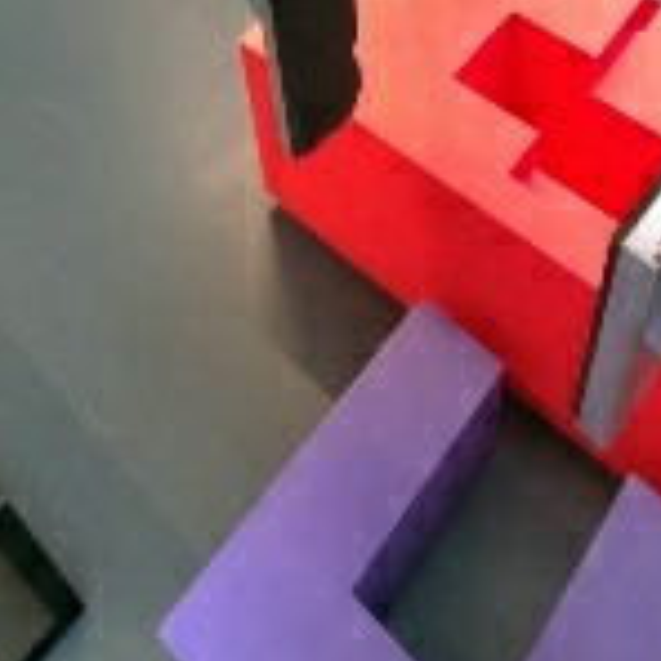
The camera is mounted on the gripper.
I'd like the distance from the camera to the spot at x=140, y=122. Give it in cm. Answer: Approx. 30.1 centimeters.
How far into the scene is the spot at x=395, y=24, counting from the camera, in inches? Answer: Approx. 9.0 inches.
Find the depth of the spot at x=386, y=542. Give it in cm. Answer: Approx. 17.1 centimeters.
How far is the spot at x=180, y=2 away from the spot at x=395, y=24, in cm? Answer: Approx. 14.7 centimeters.
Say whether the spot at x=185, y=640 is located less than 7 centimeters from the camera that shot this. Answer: Nope.
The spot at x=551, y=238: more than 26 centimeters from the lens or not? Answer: Nope.
